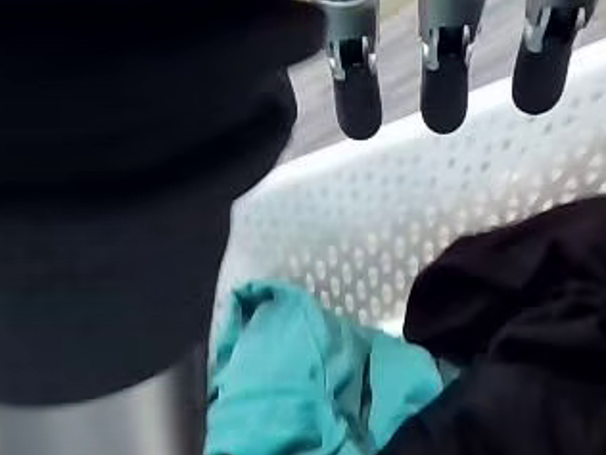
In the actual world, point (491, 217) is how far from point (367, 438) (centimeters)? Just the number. 13.1
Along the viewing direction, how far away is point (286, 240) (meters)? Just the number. 0.360
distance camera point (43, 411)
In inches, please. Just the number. 3.1
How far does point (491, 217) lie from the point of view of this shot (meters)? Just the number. 0.319
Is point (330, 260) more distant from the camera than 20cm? yes
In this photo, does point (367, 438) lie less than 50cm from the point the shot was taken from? yes
